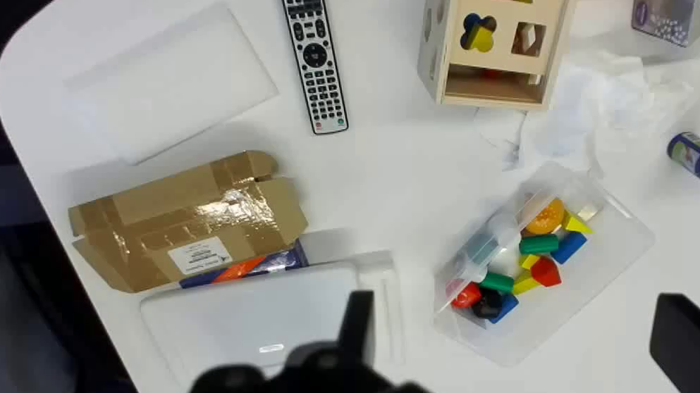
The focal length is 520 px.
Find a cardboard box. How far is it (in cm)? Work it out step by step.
Position in the image: (216, 216)
Edges: (82, 255), (294, 192)
Span in pixels = √((294 − 82)² + (255 − 192)²) = 221 px
Actual span ≈ 30.4 cm
Depth = focal length × actual span / span in pixels = 520 × 30.4 / 221 = 71.5 cm
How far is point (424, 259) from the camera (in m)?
0.888
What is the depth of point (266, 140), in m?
0.732
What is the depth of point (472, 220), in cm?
86.2
